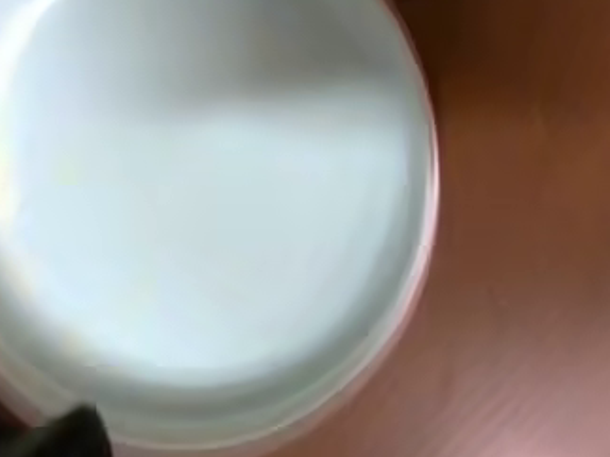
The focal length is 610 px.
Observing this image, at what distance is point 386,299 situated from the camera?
208 mm

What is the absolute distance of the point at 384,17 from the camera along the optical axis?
0.661ft

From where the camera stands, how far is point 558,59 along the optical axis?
194 millimetres

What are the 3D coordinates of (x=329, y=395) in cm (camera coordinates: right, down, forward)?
(0.9, 5.7, 21.2)

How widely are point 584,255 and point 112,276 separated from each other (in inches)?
6.92

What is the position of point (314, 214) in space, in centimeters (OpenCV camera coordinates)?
(0.4, -0.5, 22.4)

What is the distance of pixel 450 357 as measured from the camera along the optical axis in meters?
0.216

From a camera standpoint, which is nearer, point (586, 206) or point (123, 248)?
point (586, 206)

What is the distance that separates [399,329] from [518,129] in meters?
0.080

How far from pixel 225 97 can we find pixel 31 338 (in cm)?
11.4

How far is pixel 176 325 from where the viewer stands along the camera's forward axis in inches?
9.65

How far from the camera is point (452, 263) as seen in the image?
21.3 cm

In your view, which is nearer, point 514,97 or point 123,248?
point 514,97

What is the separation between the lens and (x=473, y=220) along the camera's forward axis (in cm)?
20.9

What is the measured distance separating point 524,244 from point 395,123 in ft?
0.200

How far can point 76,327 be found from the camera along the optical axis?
247mm

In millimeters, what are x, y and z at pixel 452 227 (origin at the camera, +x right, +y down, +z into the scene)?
(52, 0, 211)

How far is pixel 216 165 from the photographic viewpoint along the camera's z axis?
235 millimetres

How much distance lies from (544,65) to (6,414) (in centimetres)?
26.5

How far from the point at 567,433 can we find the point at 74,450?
170 millimetres
